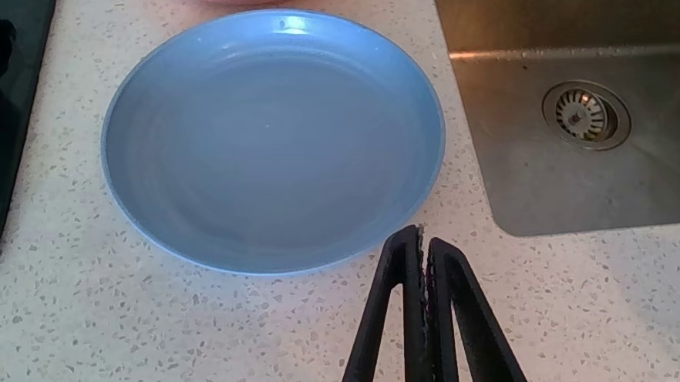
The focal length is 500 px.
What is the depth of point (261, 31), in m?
0.34
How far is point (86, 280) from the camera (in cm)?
25.8
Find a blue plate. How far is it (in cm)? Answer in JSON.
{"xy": [273, 137], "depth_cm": 30.9}
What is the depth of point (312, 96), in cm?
32.3
